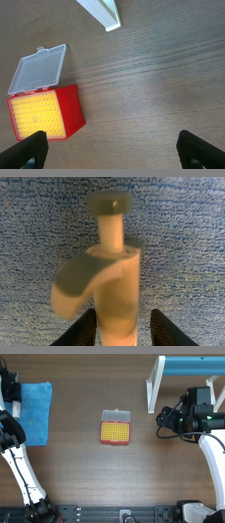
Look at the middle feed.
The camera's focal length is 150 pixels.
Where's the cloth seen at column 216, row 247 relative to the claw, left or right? Right
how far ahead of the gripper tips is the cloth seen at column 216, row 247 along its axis 2.9 centimetres
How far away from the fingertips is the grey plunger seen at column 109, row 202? 6.9 centimetres
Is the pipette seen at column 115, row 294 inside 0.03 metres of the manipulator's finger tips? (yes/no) Yes
